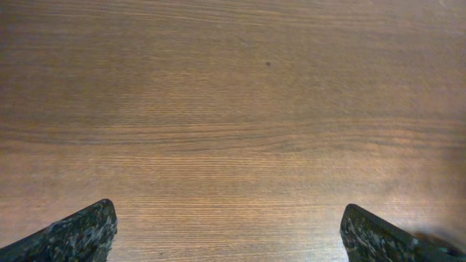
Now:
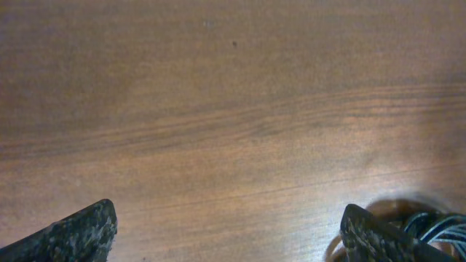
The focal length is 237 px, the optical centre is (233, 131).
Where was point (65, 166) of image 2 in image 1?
[102, 156]
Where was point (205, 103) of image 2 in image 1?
[236, 115]
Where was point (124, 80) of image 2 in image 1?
[165, 85]
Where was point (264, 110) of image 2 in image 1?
[290, 128]
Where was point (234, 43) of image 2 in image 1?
[267, 63]
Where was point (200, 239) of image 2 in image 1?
[216, 243]
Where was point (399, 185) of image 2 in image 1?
[418, 217]
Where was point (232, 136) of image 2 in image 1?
[257, 148]
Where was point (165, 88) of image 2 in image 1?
[201, 97]
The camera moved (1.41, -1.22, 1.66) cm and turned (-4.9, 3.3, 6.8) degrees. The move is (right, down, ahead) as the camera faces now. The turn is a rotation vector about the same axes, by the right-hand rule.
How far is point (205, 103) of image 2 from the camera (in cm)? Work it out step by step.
Same point in image 1: (236, 115)
Lens distortion: small
Corrected for the turn = (236, 115) rotated by (4.9, -3.3, -6.8) degrees = (219, 95)
Disparity in x = 219 − 205 = 14 px
Pixels from centre = 219 − 233 = -14 px
Depth = (focal length × move right − pixels from centre × move ahead) / disparity = (237 × 1.41 − (-14) × 1.66) / 14 = (334.17 − (-23.24)) / 14 = 357.41 / 14 = 25.5 cm
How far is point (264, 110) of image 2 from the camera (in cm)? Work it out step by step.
Same point in image 1: (290, 128)
Lens distortion: small
Corrected for the turn = (290, 128) rotated by (4.9, -3.3, -6.8) degrees = (274, 102)
Disparity in x = 274 − 264 = 10 px
Pixels from centre = 274 − 233 = 41 px
Depth = (focal length × move right − pixels from centre × move ahead) / disparity = (237 × 1.41 − 41 × 1.66) / 10 = (334.17 − 68.06) / 10 = 266.11 / 10 = 26.6 cm
